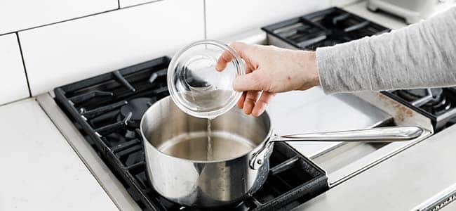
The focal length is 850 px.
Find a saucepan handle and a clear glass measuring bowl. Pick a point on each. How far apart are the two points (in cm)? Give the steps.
Saucepan handle: pixel (341, 137), depth ~ 118.8 cm
Clear glass measuring bowl: pixel (204, 79), depth ~ 128.8 cm
Gap across the image ~ 21.0 cm
Depth gap = 128.8 - 118.8 = 10.0 cm
Total distance = sqrt(gap across the image**2 + depth gap**2) = sqrt(21.0**2 + 10.0**2) = 23.3 cm
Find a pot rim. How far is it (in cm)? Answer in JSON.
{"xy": [204, 162], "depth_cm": 111.2}
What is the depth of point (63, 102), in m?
1.395
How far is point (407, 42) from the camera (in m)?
1.098
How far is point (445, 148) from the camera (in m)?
1.286
